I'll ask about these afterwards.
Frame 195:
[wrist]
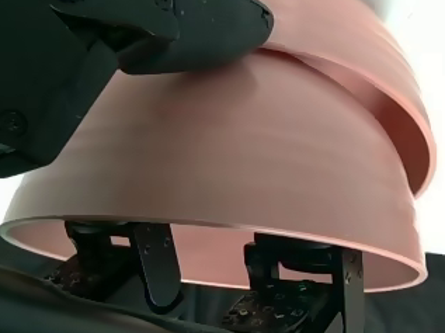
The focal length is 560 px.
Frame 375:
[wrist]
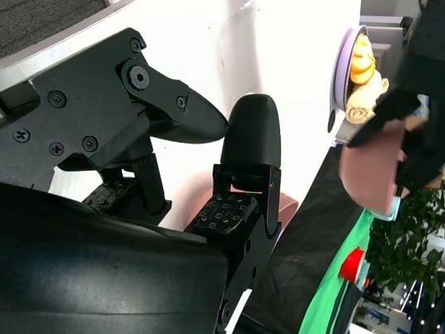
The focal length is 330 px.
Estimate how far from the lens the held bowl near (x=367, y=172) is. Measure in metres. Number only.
0.341
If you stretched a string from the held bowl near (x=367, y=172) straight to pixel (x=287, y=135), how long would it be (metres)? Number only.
0.230
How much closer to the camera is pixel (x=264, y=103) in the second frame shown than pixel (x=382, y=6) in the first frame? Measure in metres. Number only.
0.075
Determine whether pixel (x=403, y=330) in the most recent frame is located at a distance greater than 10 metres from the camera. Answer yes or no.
no
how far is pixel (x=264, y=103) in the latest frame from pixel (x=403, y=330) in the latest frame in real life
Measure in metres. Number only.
6.249
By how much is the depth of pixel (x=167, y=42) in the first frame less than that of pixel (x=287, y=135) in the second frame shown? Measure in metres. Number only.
0.456
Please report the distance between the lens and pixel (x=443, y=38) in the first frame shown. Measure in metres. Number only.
0.232
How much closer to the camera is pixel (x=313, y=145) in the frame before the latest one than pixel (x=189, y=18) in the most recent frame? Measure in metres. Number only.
0.167
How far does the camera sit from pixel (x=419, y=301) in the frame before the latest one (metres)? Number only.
0.721
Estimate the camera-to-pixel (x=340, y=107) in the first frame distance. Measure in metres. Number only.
0.135
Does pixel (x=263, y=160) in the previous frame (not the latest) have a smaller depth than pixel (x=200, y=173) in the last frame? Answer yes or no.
yes
